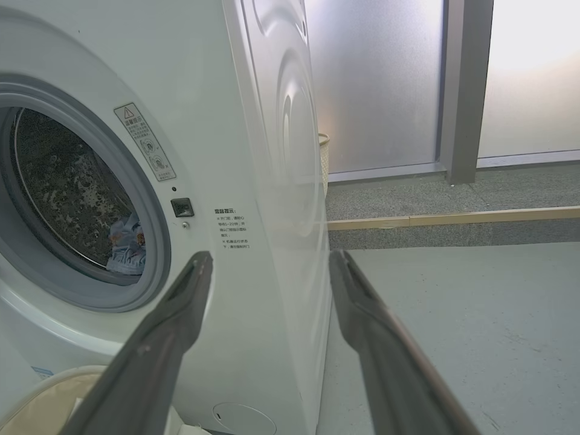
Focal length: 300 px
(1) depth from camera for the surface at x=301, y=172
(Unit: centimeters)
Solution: 43.1
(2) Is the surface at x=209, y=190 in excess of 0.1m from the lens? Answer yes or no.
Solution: Yes.
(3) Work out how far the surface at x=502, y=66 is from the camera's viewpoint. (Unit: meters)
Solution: 0.885
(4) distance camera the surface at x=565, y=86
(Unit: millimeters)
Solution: 887
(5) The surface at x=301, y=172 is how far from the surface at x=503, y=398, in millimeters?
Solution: 517
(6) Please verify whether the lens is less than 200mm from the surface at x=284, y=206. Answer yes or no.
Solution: No.
